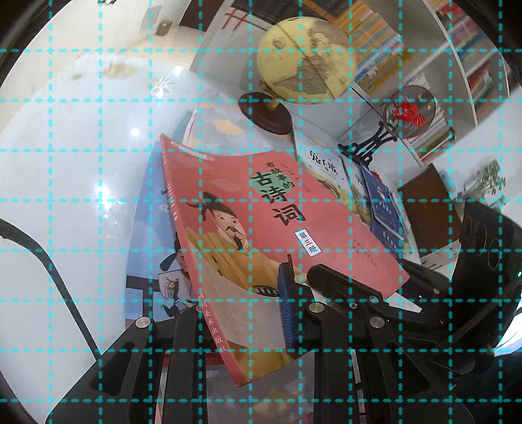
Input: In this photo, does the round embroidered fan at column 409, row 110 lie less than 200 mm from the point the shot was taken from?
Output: no
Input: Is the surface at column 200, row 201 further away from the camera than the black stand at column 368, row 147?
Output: no
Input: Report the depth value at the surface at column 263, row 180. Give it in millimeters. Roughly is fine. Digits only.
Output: 203
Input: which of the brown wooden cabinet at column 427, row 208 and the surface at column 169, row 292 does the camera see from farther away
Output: brown wooden cabinet at column 427, row 208
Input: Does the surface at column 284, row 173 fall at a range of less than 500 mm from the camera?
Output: yes
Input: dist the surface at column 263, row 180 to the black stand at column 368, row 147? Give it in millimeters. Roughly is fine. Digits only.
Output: 519
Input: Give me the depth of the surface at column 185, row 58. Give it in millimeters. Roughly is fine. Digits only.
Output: 386
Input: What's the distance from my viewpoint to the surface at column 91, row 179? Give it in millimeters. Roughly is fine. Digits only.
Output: 165
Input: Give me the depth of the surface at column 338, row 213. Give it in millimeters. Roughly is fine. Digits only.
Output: 171
